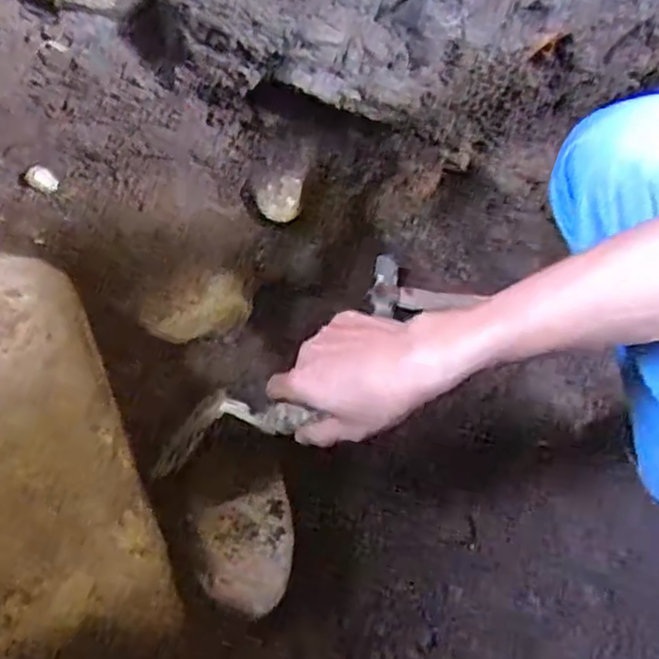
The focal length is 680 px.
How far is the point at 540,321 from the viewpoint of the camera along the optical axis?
1.406 ft

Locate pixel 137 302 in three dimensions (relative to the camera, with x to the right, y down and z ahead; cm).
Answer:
(-19.3, -2.8, 66.4)

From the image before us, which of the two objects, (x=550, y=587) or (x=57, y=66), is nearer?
(x=57, y=66)

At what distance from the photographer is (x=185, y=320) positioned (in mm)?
619

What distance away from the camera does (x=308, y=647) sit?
0.65m

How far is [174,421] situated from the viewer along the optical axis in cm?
70.3

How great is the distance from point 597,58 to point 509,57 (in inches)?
3.29

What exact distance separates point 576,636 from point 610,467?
161 millimetres

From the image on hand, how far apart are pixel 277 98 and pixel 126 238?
200 millimetres

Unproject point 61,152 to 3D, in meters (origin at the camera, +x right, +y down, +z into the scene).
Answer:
(-0.266, -0.176, 0.635)

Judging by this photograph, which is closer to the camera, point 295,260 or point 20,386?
point 20,386

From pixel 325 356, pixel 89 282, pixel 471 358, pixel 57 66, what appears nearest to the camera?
pixel 471 358

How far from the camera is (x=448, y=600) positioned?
27.35 inches

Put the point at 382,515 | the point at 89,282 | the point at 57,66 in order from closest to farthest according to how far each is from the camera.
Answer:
the point at 57,66 < the point at 89,282 < the point at 382,515

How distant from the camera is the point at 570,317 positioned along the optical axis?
425mm

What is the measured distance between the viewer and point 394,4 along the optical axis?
1.778ft

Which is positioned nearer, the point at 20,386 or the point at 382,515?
the point at 20,386

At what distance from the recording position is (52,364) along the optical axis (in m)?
0.48

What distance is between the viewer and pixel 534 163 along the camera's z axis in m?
0.70

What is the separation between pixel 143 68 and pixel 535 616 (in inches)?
25.00

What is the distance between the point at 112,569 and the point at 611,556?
475mm

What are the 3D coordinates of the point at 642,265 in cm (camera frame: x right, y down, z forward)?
(18.1, -3.9, 41.5)

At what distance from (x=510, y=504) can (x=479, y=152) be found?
362mm
